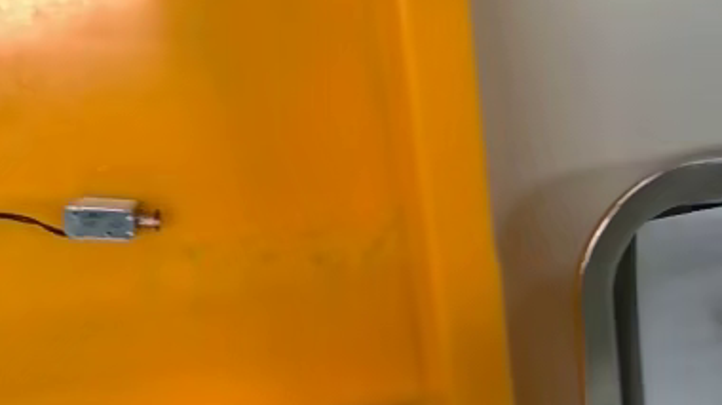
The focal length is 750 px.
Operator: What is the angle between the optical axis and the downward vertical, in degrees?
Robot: about 14 deg
